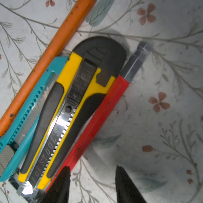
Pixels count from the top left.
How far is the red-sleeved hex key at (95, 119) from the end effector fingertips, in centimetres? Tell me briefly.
Roughly 4.0 centimetres.
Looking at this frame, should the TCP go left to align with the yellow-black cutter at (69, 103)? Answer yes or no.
Yes.
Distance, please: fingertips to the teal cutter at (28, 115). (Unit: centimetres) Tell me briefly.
7.9 centimetres in a straight line.
